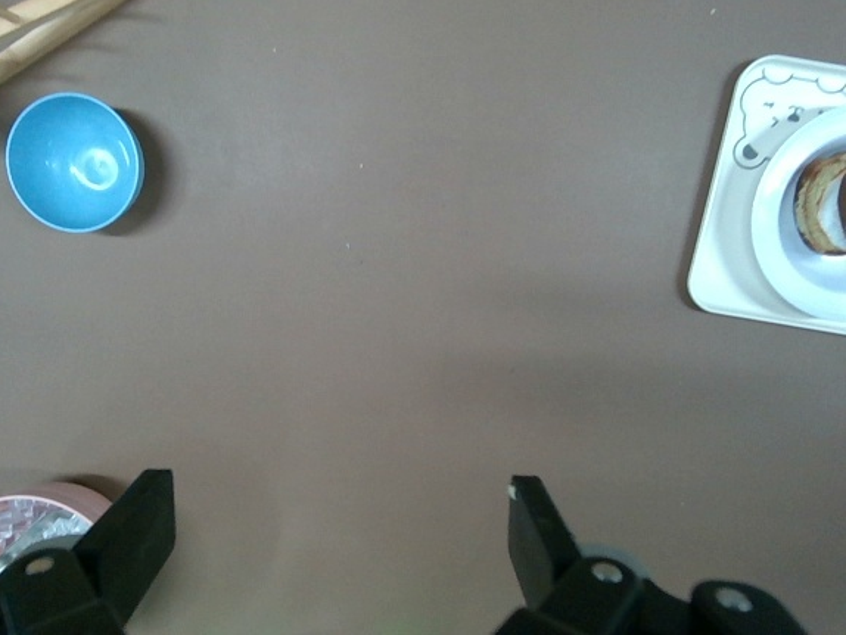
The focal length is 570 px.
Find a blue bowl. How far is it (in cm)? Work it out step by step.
Position in the image: (74, 152)
Opposite edges: (26, 209), (119, 116)
Span in the image = sqrt((119 - 26)**2 + (209 - 116)**2) = 132 px
Physical span ~ 13.2 cm
Distance = focal length * physical span / span in the image = 570 * 13.2 / 132 = 57.0 cm
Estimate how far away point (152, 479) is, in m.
0.143
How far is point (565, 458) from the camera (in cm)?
64.3
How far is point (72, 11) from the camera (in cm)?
55.8
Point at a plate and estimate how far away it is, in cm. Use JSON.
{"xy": [808, 277], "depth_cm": 61.2}
